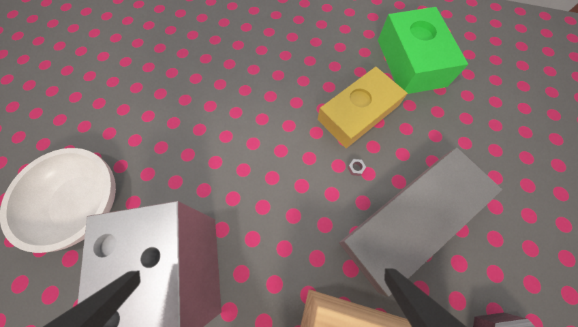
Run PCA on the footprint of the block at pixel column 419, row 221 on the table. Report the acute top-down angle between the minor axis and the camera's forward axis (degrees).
37 degrees.
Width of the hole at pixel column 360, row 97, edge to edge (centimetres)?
2.0 cm.
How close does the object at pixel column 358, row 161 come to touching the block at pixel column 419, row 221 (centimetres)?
3.2 cm.
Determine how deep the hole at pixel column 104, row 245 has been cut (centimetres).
0.5 cm.
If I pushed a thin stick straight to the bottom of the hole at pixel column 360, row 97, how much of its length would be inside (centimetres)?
0.4 cm.
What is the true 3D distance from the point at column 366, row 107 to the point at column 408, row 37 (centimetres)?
8.2 cm.
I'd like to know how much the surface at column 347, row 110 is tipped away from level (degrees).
0 degrees.
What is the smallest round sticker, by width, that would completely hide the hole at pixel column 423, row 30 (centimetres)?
2.5 cm.
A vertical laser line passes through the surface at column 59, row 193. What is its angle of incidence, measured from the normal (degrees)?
0 degrees.
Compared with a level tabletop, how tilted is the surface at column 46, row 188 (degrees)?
33 degrees.
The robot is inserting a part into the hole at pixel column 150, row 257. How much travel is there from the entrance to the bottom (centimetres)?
1.5 cm.
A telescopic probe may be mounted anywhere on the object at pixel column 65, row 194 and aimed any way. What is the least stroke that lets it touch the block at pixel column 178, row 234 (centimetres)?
3.3 cm.
